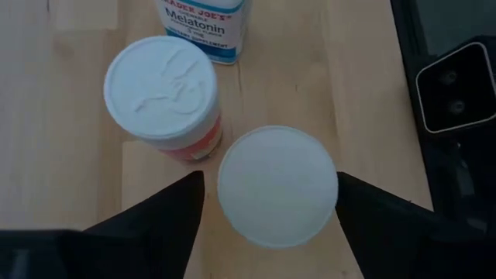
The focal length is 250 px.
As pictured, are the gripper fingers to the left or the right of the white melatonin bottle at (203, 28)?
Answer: right
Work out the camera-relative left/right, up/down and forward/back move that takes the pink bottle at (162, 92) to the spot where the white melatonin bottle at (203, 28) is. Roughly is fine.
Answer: right by 0 cm, up by 4 cm and forward by 5 cm
